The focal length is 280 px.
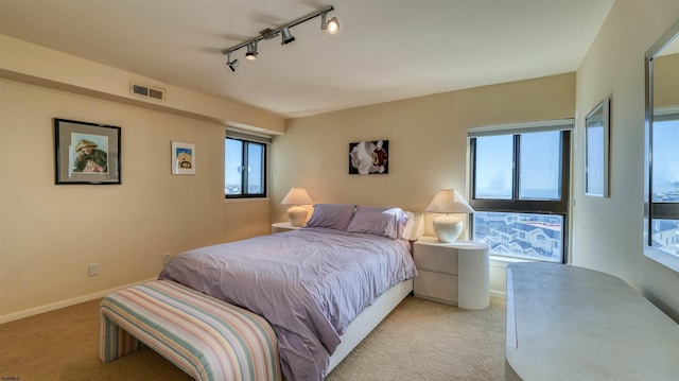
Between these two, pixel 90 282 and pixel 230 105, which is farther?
pixel 230 105

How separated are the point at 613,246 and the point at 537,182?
5.02ft

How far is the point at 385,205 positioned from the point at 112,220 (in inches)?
124

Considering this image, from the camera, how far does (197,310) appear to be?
158 centimetres

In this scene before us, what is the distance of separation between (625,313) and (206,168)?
408cm

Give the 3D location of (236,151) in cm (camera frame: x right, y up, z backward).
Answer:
(-163, 62, -436)

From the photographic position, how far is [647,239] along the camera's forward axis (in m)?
1.20

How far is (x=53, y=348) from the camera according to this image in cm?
202

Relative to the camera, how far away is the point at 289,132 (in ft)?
15.2

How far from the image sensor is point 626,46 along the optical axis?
4.84 feet

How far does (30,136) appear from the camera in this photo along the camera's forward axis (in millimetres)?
2467

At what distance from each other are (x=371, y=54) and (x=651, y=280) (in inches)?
87.6

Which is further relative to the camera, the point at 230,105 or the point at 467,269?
the point at 230,105

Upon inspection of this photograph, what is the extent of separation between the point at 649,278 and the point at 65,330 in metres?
3.82

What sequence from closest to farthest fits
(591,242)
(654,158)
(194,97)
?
(654,158)
(591,242)
(194,97)

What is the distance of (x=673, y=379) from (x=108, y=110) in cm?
414

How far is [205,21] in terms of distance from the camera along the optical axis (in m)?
1.93

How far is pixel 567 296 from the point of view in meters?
1.20

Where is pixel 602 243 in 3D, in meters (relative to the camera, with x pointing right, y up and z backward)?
(1.71, -0.35, -1.81)

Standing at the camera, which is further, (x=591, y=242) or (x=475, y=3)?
(x=591, y=242)

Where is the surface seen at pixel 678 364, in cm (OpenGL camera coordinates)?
(88, -45, -72)

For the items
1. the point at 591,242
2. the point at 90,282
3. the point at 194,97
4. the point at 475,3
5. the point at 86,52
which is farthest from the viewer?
the point at 194,97

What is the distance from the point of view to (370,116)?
384 centimetres
